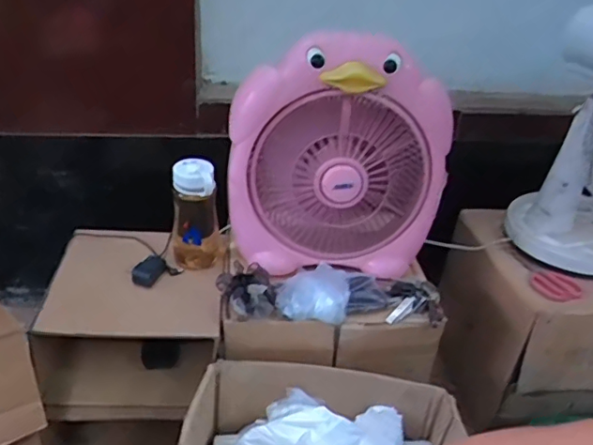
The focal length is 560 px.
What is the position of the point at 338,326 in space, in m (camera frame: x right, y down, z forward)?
(0.058, 0.145, 0.780)

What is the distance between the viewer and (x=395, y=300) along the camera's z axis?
0.83m

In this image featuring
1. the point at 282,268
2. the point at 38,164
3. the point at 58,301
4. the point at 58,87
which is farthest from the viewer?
the point at 58,87

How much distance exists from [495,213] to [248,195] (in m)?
0.49

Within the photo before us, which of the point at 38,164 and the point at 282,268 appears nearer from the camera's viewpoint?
the point at 282,268

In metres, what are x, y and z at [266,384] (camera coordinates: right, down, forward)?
(-0.042, 0.229, 0.788)

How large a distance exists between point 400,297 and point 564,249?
29.5 cm

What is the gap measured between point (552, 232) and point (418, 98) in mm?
352

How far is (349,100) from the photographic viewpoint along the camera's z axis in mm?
797

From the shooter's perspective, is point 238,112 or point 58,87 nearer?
point 238,112

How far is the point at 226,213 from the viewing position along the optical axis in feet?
2.91

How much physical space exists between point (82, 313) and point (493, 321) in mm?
655

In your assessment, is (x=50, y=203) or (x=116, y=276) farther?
(x=50, y=203)

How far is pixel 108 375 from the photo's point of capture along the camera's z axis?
86.6 cm

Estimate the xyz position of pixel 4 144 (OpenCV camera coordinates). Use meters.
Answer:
(-0.509, -0.136, 0.972)

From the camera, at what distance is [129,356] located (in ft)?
2.88

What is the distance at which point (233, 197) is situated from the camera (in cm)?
84.6

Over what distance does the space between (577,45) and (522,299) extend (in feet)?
1.26

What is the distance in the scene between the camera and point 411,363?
0.82 m

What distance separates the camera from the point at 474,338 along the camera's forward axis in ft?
3.26

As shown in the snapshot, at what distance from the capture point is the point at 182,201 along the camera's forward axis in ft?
2.73

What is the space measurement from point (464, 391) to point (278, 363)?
17.40 inches

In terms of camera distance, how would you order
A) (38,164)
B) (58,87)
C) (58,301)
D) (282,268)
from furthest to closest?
(58,87) > (38,164) > (282,268) > (58,301)
